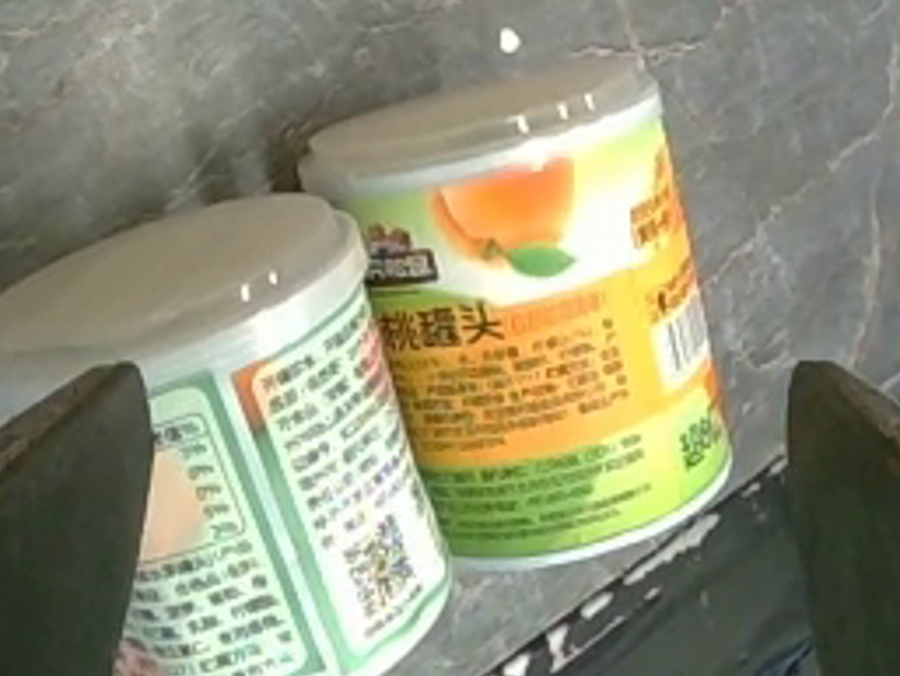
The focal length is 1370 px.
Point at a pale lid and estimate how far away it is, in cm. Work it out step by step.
Position in the image: (467, 124)
Edges: (310, 161), (651, 80)
Size in the image = √((651 - 310)² + (161 - 80)²) = 350 px
True size ≈ 6.9 cm
Distance = focal length × true size / size in the image = 1370 × 6.9 / 350 = 27.0 cm
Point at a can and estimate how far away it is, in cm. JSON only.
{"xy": [295, 579], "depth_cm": 21.5}
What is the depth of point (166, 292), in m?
0.213
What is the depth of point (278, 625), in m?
0.216
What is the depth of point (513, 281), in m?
0.255
